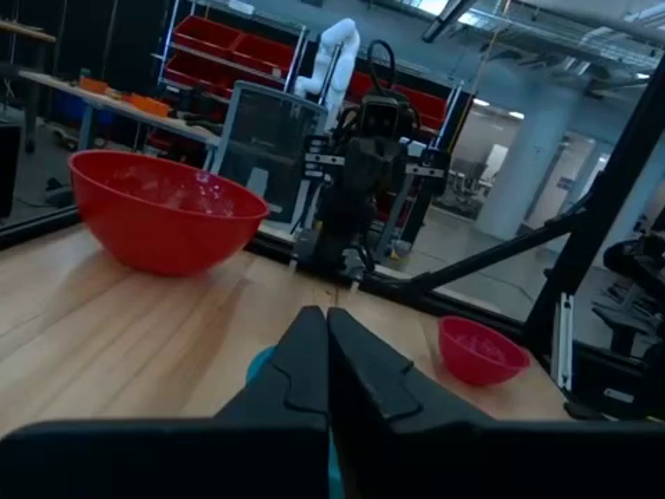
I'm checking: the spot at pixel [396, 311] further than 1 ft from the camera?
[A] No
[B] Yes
B
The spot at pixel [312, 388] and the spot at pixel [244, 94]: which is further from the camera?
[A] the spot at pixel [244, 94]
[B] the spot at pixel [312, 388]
A
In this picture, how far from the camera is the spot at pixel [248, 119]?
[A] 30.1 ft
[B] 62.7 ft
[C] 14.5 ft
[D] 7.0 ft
D
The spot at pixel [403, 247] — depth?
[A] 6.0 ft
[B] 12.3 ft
B
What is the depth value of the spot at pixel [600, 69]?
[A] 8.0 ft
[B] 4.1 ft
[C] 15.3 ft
C
